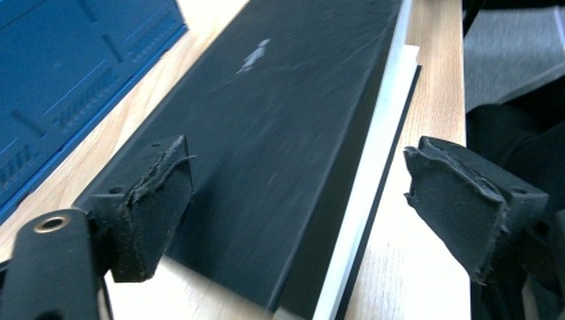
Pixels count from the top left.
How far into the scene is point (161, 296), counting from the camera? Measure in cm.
16 centimeters
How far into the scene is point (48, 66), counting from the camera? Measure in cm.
19 centimeters
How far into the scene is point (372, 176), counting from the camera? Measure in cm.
18 centimeters
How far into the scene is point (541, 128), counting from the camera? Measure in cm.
32 centimeters
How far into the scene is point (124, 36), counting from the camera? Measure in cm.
23 centimeters
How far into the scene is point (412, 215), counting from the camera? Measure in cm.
17 centimeters
